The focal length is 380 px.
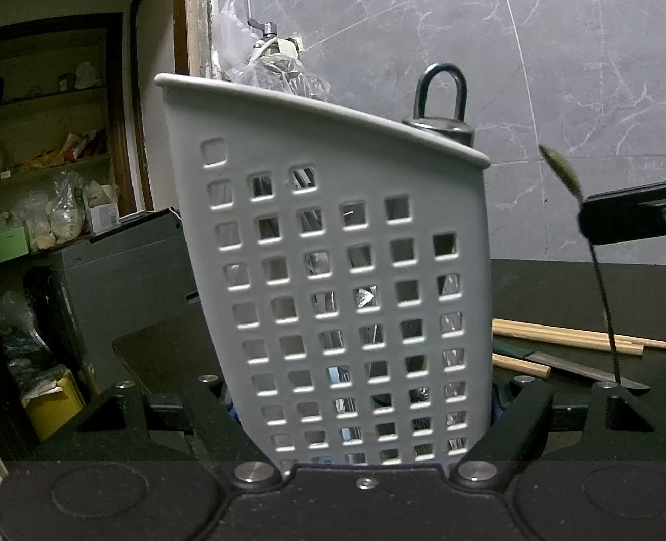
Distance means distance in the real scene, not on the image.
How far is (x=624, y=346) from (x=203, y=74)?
2.943ft

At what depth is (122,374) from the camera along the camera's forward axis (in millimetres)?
980

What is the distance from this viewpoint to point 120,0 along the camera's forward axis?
1387 mm

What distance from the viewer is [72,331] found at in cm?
99.4

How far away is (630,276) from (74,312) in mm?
1211

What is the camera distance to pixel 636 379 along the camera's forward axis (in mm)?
177

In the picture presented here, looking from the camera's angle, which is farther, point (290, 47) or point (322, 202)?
point (290, 47)

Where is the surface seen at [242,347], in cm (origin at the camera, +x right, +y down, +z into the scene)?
(-2.3, 1.9, 9.4)

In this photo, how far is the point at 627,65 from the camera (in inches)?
12.32

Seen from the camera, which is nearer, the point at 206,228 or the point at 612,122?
the point at 206,228

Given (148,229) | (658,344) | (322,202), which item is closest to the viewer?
(322,202)

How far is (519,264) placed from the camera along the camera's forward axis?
0.49 metres

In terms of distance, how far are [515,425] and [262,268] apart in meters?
0.07

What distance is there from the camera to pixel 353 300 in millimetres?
89

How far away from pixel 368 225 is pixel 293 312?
2.8 cm

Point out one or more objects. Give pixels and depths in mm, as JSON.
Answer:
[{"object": "grey box", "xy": [123, 286], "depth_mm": 985}, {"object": "knife", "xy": [571, 367], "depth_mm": 210}, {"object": "grey perforated basket", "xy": [342, 275], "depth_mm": 88}]

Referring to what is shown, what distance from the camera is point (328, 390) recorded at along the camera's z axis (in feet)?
0.31

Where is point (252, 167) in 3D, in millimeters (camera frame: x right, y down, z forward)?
(-19, -23, 83)
